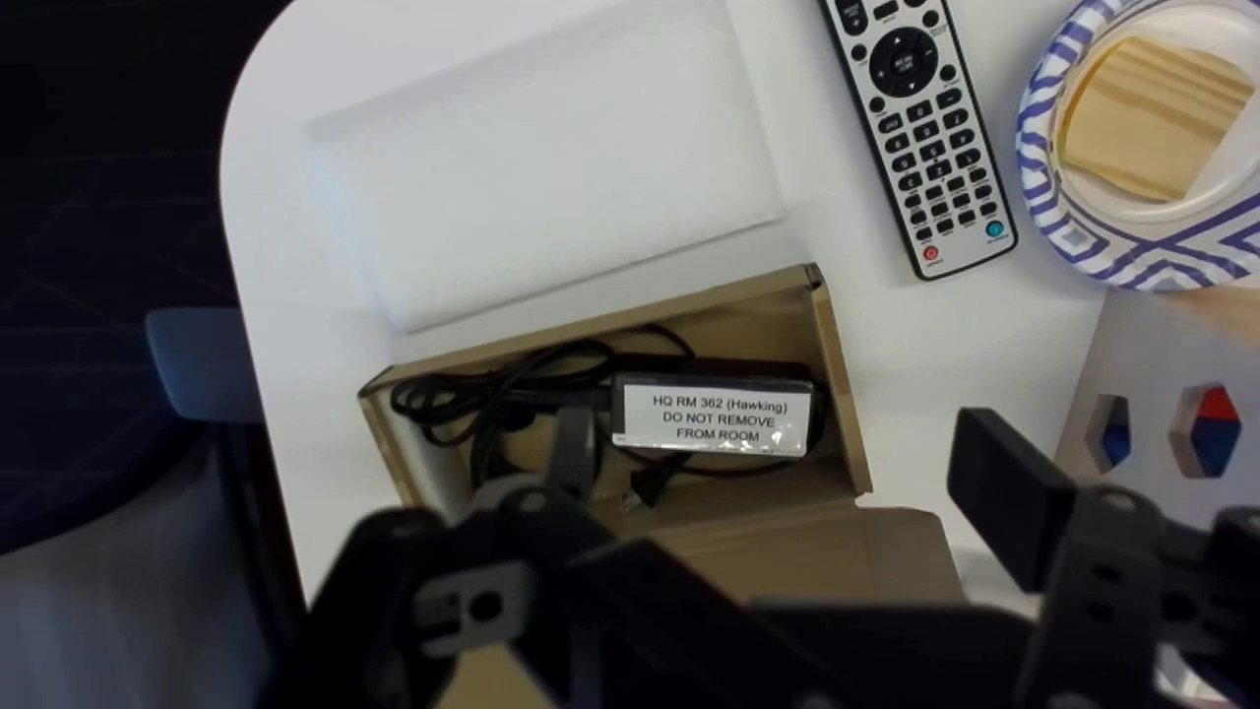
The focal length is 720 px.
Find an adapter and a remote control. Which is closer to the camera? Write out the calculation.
Adapter: pixel (715, 419), depth ≈ 38.4 cm
Remote control: pixel (924, 137), depth ≈ 34.0 cm
Comparison: 34.0 < 38.4
Closer: remote control
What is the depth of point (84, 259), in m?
1.341
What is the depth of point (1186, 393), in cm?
30.8
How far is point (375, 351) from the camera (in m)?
0.437
